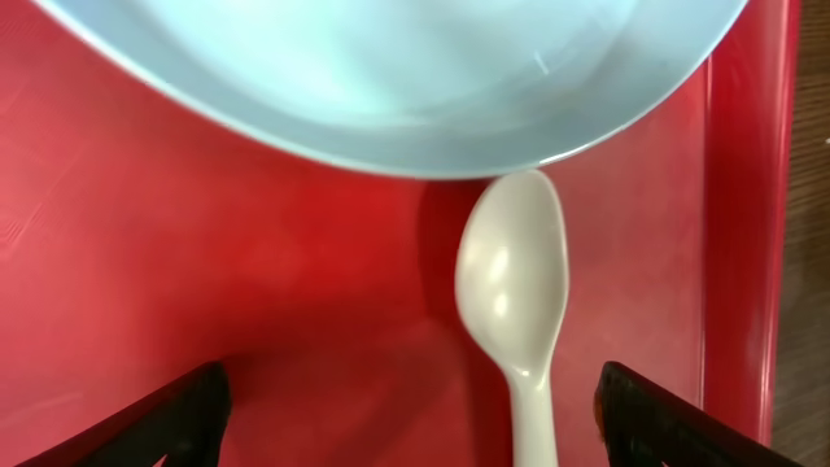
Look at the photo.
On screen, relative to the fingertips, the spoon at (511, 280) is higher.
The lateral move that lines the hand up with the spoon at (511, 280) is 2.5 cm to the right.
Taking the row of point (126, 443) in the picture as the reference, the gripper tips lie above it.
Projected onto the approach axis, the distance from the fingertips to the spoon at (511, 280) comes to 2.1 cm.
